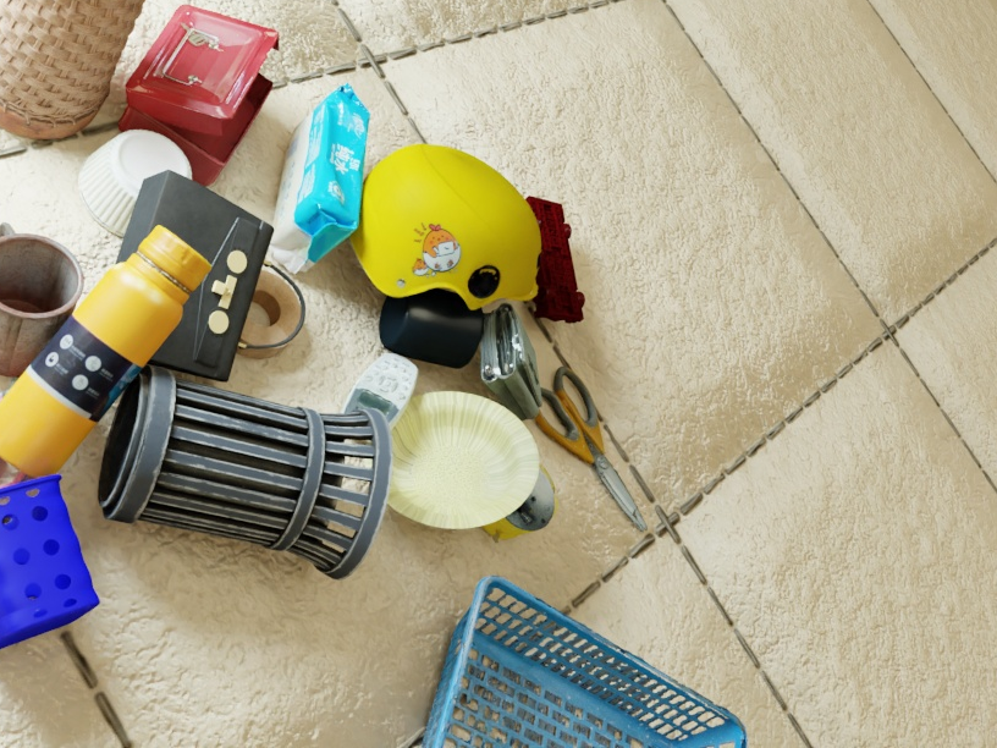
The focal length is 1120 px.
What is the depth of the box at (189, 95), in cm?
124.2
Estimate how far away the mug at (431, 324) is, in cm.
128.5
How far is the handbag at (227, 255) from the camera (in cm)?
111.9
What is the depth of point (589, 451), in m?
1.37
